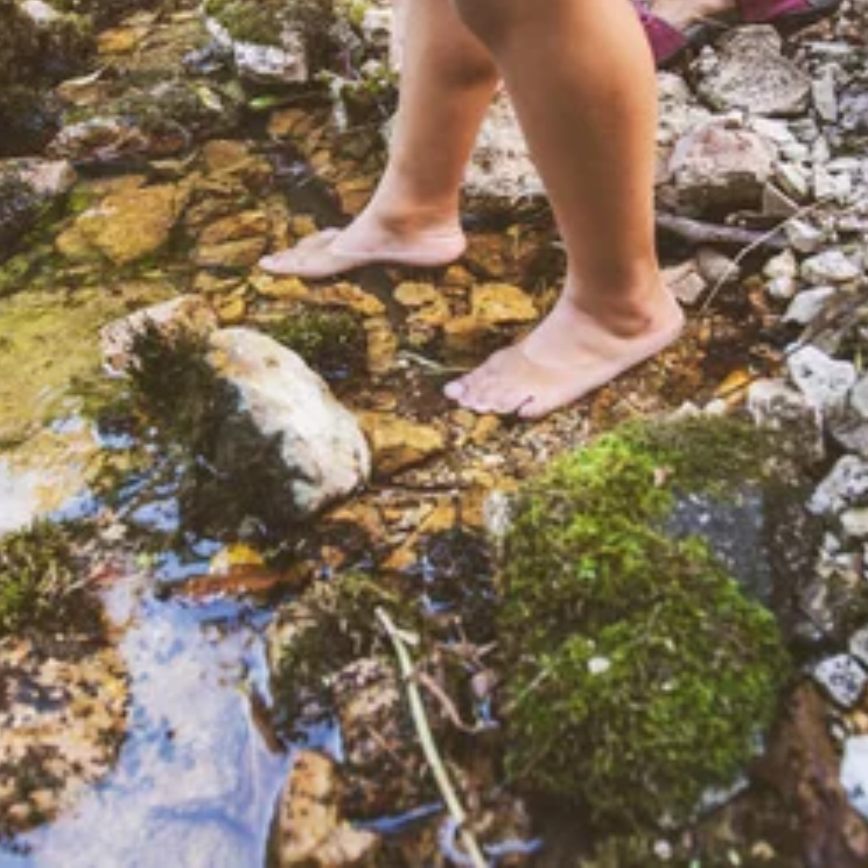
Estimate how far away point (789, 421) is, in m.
0.848
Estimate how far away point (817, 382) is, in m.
0.879
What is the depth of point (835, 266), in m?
0.994
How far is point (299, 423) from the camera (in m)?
0.885
